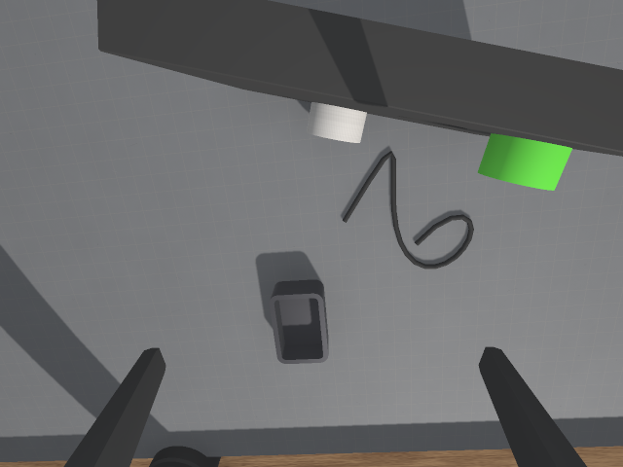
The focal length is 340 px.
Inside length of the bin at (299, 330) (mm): 74 millimeters
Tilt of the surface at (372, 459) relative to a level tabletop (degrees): 90°
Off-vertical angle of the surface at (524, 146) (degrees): 57°
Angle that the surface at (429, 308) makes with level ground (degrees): 0°
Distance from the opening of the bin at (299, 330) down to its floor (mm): 25 millimeters
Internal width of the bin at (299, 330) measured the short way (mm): 45 millimeters
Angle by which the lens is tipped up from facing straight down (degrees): 20°
